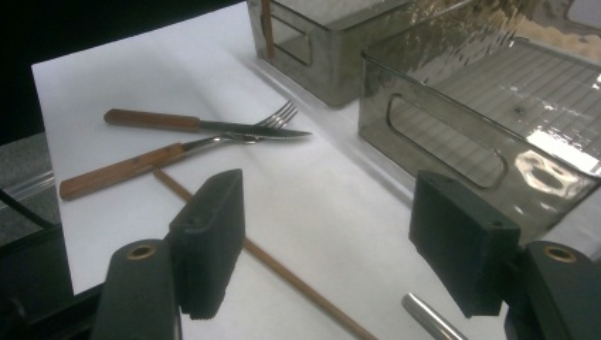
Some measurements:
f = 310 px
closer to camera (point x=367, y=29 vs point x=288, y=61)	Point x=367, y=29
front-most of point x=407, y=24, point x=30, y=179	Point x=407, y=24
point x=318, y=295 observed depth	18.1 cm
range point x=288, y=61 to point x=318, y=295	23.1 cm
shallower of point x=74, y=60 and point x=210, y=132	Point x=210, y=132
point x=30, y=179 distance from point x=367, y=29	148.3 cm
